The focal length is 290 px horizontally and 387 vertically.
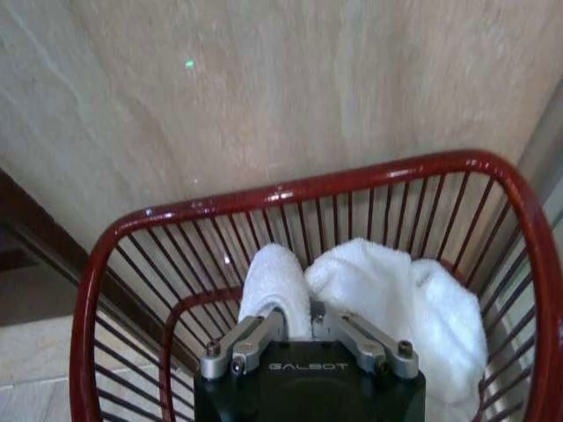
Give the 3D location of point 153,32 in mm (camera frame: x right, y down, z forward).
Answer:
(-93, -98, 201)

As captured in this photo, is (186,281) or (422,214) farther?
(186,281)

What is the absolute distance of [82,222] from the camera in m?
0.33

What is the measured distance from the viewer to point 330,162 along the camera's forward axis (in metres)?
0.28

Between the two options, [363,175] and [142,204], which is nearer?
[363,175]

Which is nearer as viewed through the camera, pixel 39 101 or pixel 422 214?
pixel 39 101

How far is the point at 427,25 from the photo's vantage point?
0.680 ft

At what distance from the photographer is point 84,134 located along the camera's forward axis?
253mm

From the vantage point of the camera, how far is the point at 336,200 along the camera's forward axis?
11.76 inches

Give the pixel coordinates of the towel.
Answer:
[396,289]

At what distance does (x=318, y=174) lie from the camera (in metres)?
0.29

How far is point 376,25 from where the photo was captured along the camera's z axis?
206mm

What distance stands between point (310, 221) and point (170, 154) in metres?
0.16

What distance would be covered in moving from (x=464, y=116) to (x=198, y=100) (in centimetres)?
23.4

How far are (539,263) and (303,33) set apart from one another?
0.22m

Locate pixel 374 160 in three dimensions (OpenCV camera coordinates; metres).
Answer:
(0.089, -0.041, 0.284)

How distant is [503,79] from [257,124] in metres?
0.21

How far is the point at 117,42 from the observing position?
20.5cm
